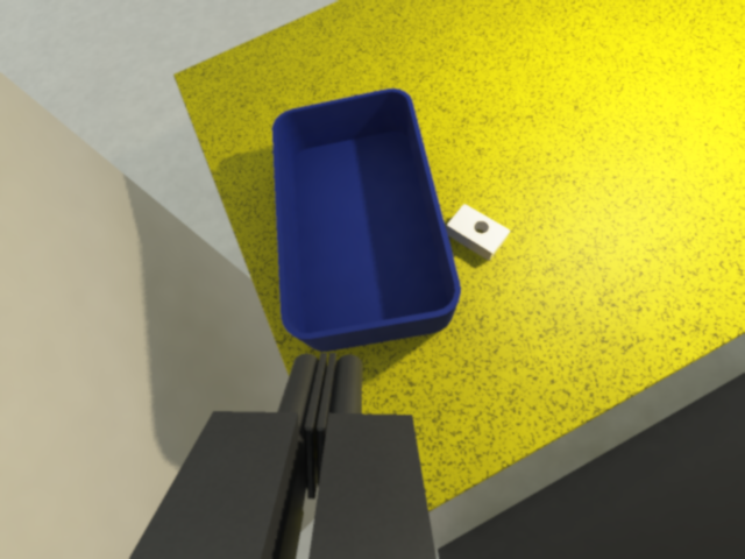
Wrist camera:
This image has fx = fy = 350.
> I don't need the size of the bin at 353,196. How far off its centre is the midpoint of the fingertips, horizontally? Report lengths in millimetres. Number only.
232
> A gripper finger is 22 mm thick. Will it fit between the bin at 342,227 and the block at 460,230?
no
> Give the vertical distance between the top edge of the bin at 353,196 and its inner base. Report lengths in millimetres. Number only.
70
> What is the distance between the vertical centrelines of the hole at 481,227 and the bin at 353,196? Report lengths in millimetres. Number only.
154
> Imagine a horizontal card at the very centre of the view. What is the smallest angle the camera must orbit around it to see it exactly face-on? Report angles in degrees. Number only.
22
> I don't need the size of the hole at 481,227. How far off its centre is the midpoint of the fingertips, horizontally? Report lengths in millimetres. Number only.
240
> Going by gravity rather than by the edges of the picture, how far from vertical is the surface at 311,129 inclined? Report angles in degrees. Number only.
0
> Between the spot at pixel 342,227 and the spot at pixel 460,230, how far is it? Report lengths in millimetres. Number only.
156
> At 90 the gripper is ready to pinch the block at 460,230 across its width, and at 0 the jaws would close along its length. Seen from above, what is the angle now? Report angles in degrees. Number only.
39
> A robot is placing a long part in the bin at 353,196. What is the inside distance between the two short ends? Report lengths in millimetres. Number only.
307
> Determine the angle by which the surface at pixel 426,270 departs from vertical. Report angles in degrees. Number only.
90
